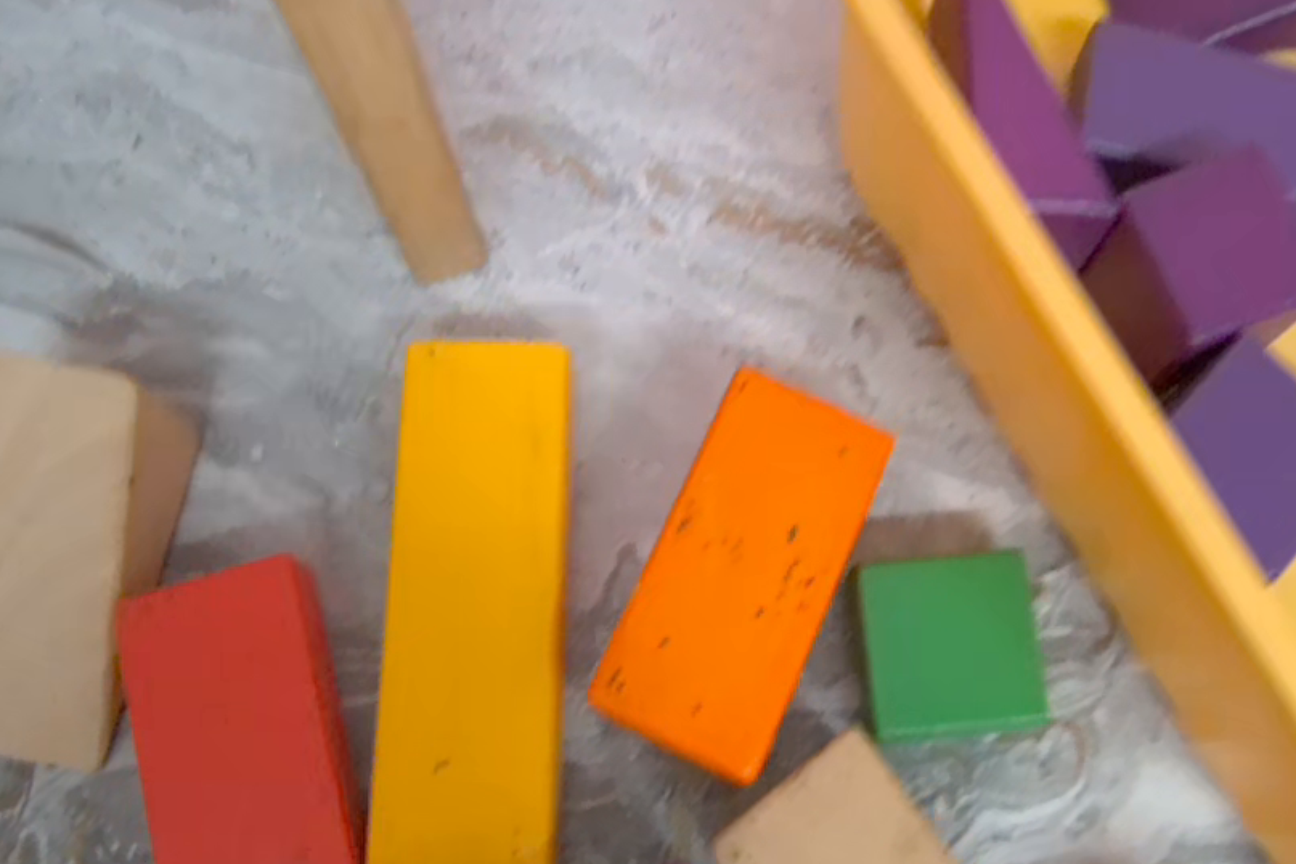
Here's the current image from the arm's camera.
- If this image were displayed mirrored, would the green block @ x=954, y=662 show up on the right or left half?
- left
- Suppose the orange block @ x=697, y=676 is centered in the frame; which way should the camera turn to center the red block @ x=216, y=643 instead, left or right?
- left
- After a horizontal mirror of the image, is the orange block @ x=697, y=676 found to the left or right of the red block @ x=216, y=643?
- left
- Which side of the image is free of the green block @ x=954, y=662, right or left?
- left
